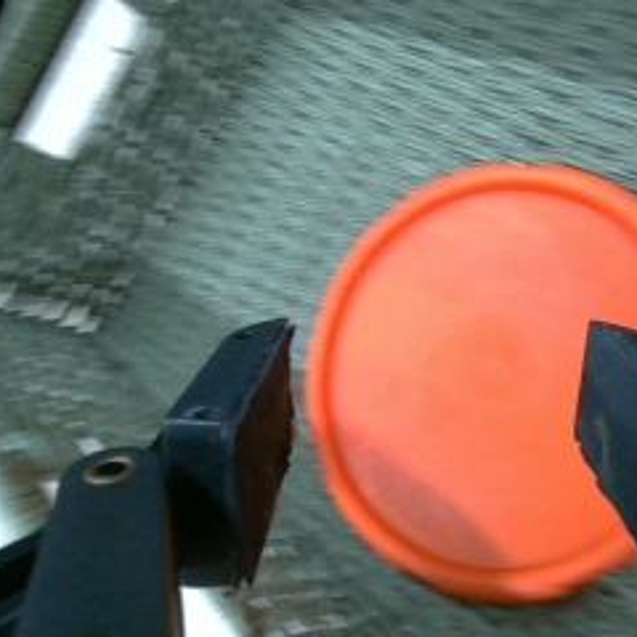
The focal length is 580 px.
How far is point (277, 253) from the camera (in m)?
0.290
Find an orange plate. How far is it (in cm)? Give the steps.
Location: (518, 250)
Opposite edges: (409, 570), (602, 180)
Apparent span = √((602 − 409)² + (570 − 180)²) = 435 px
Actual span ≈ 14.8 cm
Depth = focal length × actual span / apparent span = 580 × 14.8 / 435 = 19.7 cm
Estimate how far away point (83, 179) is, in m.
0.293
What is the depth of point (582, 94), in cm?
22.9
